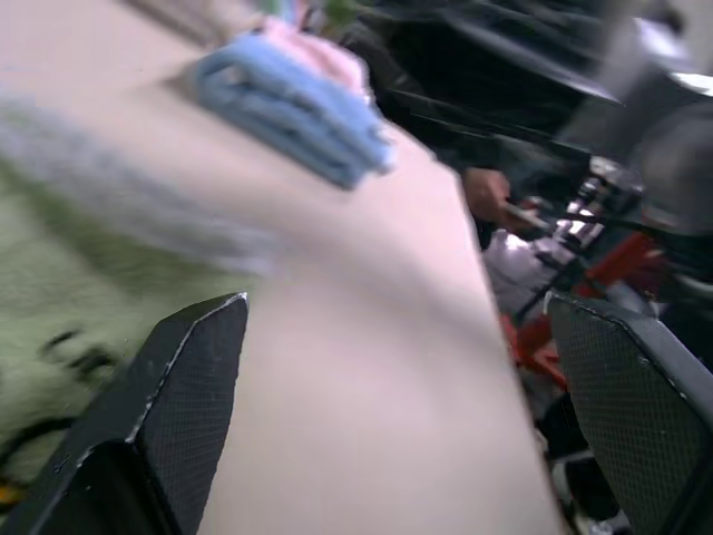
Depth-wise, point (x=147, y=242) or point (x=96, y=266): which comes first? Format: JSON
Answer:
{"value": "point (x=96, y=266)"}
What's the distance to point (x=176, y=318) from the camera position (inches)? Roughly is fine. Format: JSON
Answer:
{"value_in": 3}
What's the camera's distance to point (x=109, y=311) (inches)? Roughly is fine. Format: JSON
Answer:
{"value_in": 5}
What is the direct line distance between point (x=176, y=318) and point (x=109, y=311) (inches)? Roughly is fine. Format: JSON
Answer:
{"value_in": 3}
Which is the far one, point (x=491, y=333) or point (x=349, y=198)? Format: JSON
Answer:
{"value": "point (x=349, y=198)"}
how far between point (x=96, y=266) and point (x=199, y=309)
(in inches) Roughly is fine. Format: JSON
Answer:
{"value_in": 3}
